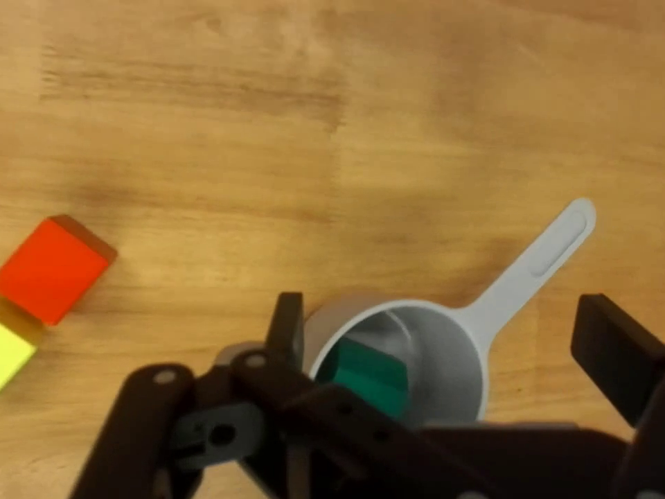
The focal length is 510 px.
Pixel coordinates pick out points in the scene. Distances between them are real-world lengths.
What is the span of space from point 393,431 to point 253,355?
4.2 centimetres

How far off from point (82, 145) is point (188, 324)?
0.092 m

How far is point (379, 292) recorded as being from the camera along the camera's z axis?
0.272 m

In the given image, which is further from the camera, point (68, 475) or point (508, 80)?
point (508, 80)

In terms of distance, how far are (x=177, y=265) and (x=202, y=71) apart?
0.090 m

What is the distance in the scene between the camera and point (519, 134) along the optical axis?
28.7 centimetres

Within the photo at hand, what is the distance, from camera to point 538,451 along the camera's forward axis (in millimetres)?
88

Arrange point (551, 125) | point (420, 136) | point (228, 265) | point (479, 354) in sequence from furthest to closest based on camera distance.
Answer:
1. point (551, 125)
2. point (420, 136)
3. point (228, 265)
4. point (479, 354)

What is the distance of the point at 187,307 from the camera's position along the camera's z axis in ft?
0.798

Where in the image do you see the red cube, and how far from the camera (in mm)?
(51, 270), 194 mm

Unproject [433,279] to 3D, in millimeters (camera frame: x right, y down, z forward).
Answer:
(56, 17, 281)

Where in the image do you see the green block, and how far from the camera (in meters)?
(372, 377), 0.231 meters

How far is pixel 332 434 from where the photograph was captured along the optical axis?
8.5cm

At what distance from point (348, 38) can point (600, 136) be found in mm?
166

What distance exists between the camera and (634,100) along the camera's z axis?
0.308m

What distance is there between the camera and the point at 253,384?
0.350 feet

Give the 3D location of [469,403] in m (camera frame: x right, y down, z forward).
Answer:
(0.062, 0.070, 0.230)

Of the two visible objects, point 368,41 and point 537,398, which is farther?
point 537,398

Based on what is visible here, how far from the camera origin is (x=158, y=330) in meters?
0.241
